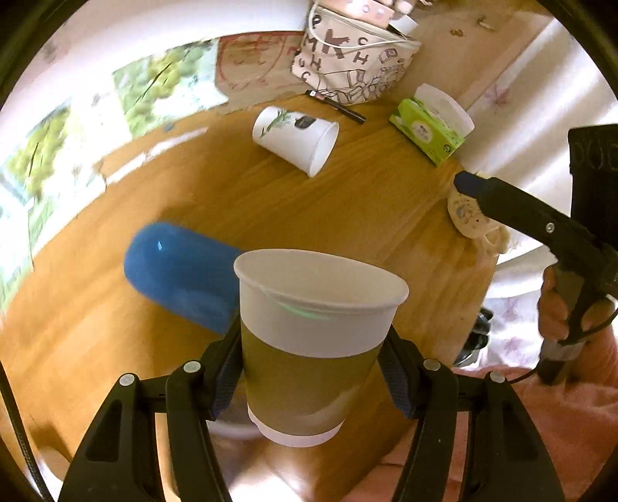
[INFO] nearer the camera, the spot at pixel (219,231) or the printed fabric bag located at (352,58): spot at pixel (219,231)
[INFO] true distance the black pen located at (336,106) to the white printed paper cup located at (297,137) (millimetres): 181
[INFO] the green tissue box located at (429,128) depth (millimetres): 327
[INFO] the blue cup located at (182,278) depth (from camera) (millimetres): 154
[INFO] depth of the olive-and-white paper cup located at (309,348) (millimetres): 68
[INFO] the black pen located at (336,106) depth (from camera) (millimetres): 341
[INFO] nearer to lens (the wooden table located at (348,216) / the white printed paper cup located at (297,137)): white printed paper cup
